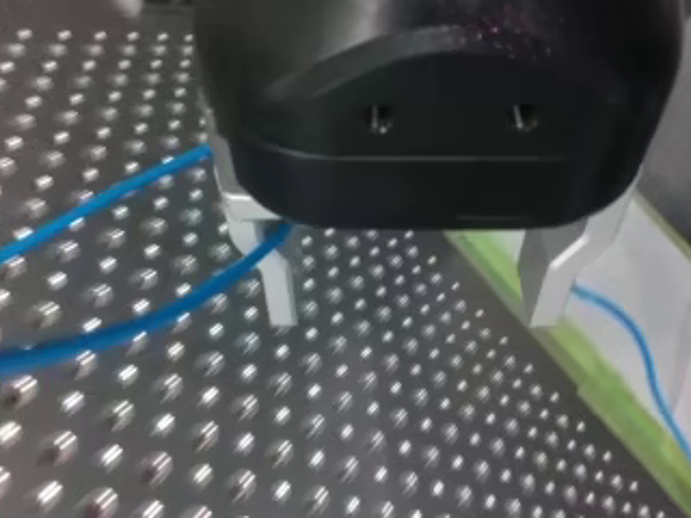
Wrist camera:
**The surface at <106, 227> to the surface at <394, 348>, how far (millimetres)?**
About 134 mm apart.

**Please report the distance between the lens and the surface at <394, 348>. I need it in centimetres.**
About 30.1 cm.

